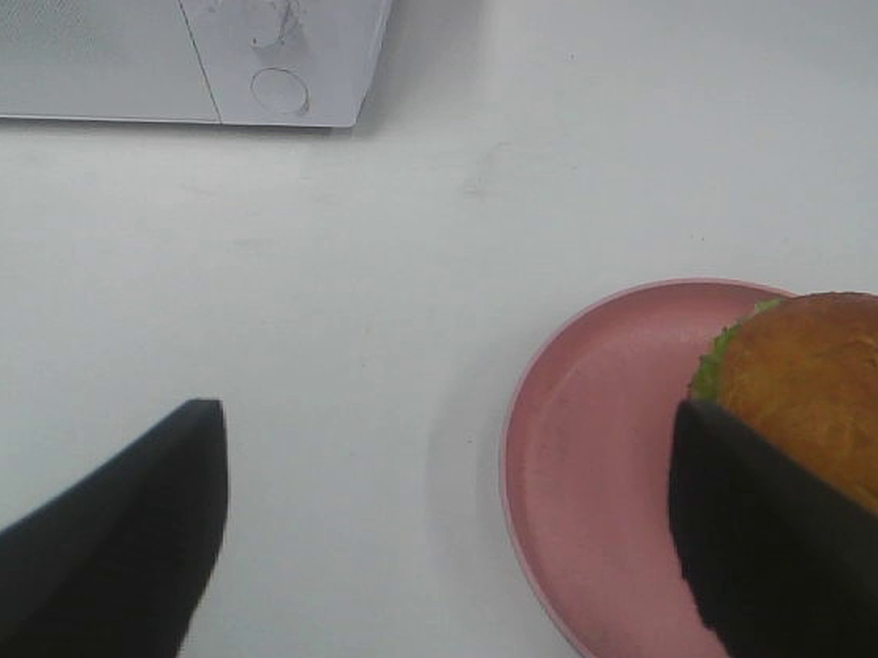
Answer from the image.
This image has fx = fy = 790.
After giving the photo a quarter turn to the left, is the gripper below or above the burger @ (845, 396)?
(1) below
(2) above
1
If the photo were rotated a quarter turn counterclockwise, would the burger @ (845, 396) end up nearer the bottom or top?
(1) bottom
(2) top
2
